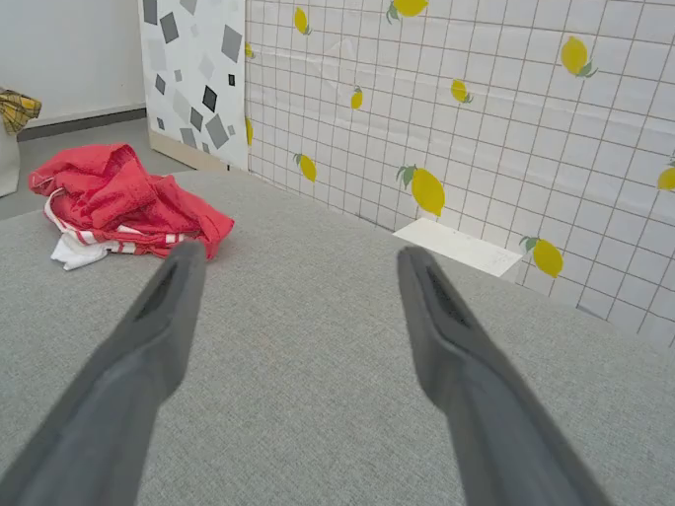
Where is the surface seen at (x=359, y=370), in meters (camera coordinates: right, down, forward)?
(0.014, 0.076, 0.326)

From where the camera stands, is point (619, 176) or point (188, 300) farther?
point (619, 176)

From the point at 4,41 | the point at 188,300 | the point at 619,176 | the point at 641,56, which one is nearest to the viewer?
the point at 188,300

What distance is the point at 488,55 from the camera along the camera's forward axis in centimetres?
86.1

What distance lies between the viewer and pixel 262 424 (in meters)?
0.28

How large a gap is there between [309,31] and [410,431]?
999 mm

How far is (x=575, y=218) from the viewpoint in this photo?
87.8cm

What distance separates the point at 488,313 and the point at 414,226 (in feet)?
2.09

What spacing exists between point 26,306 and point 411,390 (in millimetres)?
293

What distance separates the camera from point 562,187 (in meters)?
0.87

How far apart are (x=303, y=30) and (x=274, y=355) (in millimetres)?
956

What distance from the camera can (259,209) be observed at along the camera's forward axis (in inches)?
21.21

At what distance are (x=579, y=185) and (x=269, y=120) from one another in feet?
2.46

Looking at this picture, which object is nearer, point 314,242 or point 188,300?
point 188,300

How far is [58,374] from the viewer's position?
30.3 cm

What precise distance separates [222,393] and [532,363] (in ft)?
0.69

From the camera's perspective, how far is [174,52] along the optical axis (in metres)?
1.43

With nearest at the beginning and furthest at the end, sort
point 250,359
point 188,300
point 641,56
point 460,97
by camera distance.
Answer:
point 188,300
point 250,359
point 641,56
point 460,97

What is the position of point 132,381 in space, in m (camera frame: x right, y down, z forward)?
(-0.033, 0.021, 0.077)

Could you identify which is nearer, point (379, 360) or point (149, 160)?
point (379, 360)

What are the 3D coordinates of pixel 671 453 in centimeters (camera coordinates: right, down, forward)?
(18.8, 11.3, 30.0)

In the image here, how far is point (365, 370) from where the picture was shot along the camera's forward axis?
1.073 feet

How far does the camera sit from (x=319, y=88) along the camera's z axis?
3.681 ft
